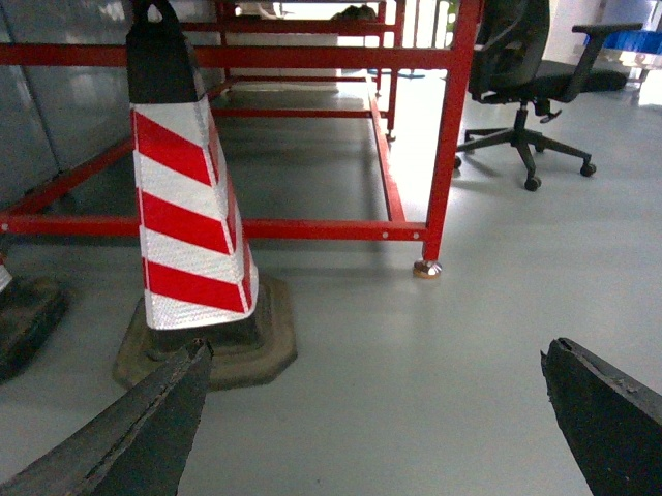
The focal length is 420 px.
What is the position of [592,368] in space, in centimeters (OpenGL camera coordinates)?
(5.1, -2.2, -8.2)

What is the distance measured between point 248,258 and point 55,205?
109.0cm

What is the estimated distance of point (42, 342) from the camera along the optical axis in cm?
92.2

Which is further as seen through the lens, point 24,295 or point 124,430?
point 24,295

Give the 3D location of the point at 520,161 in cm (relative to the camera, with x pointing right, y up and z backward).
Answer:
(89.9, 47.2, -200.5)

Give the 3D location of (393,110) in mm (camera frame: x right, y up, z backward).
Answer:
(310, 805, -2234)

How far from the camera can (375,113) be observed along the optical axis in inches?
86.85

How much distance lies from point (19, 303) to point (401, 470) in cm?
90.0

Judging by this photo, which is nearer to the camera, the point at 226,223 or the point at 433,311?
the point at 226,223

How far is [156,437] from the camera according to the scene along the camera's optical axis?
0.079 meters

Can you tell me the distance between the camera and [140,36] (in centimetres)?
63.0

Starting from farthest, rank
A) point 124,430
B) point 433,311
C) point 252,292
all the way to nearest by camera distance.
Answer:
point 433,311, point 252,292, point 124,430

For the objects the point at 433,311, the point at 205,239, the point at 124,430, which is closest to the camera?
the point at 124,430

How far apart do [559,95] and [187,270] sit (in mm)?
1556

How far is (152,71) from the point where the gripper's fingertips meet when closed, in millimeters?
689

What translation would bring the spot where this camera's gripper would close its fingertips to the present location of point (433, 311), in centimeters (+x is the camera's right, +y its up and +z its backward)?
(23.1, -10.9, -91.9)

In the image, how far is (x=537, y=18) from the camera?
1.462m

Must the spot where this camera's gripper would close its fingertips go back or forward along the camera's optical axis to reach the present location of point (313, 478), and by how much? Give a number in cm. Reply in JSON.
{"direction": "forward", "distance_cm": 56.5}

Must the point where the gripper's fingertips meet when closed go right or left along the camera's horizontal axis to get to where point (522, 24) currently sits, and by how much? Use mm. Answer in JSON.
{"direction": "right", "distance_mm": 675}

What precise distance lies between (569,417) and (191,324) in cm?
81.0

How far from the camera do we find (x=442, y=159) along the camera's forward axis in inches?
38.45

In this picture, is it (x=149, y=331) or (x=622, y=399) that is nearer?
(x=622, y=399)

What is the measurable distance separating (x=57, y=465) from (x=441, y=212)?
104.9cm

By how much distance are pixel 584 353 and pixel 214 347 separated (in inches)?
32.82

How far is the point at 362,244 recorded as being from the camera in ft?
4.276

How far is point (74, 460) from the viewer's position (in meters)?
0.065

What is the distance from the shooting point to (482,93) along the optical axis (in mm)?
1727
